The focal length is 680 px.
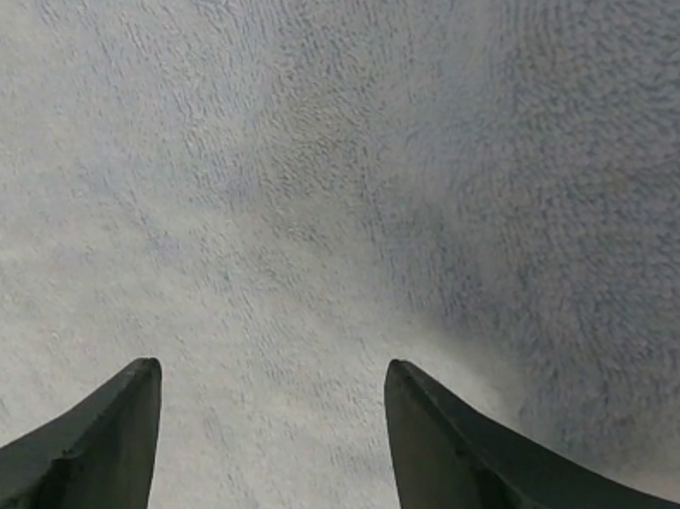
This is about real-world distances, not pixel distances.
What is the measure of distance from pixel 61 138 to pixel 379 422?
0.411 ft

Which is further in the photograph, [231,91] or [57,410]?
[57,410]

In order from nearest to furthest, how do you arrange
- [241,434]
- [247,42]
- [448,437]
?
[448,437], [247,42], [241,434]

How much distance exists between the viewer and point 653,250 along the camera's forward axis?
0.454 ft

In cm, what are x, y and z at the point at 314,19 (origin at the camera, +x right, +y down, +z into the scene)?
(-0.6, -5.1, 14.9)

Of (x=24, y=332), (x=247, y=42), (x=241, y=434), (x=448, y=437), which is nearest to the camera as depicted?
(x=448, y=437)

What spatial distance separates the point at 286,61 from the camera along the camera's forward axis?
0.16m

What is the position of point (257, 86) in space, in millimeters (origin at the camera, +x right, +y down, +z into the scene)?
(-20, -40, 161)

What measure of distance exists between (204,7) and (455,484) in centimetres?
12.1

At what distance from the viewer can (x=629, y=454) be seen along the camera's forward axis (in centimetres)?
16.4

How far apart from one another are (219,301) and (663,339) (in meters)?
0.12

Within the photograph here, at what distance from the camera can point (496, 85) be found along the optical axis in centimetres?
13.7

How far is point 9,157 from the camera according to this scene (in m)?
0.21

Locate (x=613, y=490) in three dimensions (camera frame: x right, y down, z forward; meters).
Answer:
(0.032, 0.028, 0.080)

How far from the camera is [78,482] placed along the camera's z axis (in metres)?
0.09

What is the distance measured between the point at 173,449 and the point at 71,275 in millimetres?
73

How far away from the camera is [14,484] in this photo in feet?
0.25

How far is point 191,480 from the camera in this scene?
0.24 meters

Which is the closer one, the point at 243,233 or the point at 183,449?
the point at 243,233

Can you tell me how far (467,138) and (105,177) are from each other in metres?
0.11

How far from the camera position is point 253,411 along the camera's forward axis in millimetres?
211

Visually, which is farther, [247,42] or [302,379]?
[302,379]

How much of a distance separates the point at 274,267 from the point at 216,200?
24 mm
